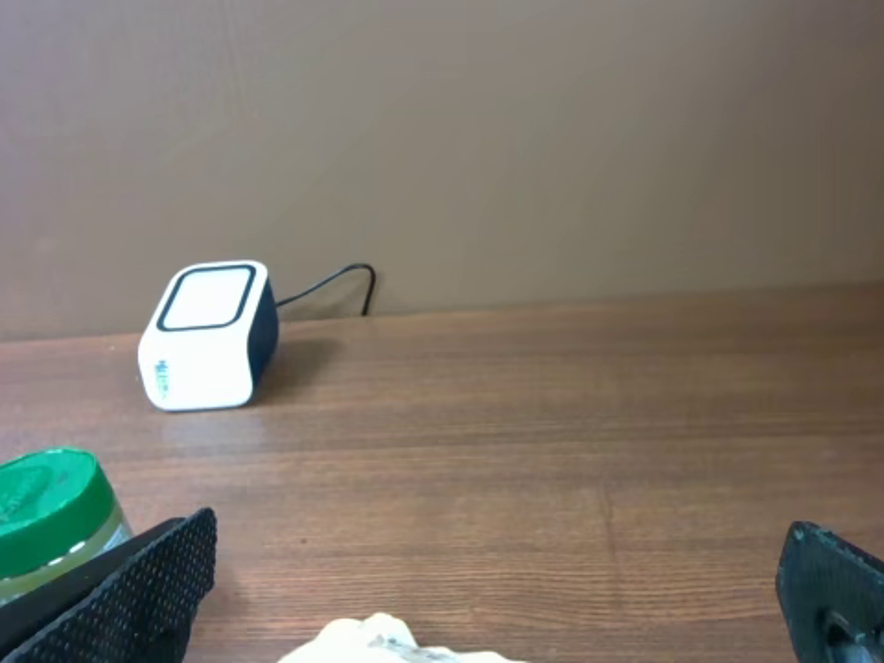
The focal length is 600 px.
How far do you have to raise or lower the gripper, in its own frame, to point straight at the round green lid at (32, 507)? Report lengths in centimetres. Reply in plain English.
The TCP, moving up or down in gripper coordinates to center on the round green lid at (32, 507), needs to go 11.2 centimetres down.
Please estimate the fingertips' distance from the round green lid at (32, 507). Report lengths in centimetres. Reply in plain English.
Measured from the fingertips, the round green lid at (32, 507) is 27.1 centimetres away.
